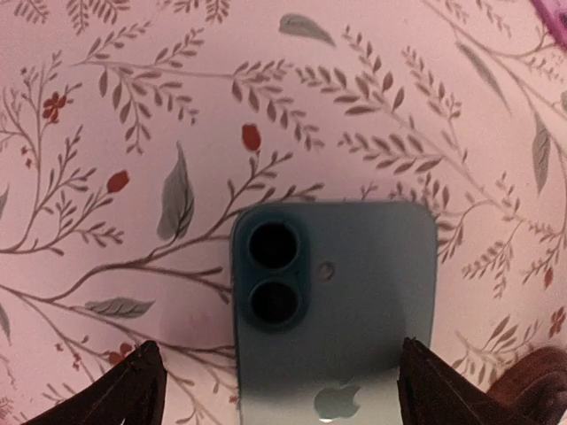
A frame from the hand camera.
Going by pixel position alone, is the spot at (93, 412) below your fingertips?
yes
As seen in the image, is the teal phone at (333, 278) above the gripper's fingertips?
yes
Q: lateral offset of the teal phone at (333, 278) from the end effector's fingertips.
right 18 millimeters
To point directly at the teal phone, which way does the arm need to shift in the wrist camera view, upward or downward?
up
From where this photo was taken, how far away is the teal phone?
around 100 millimeters
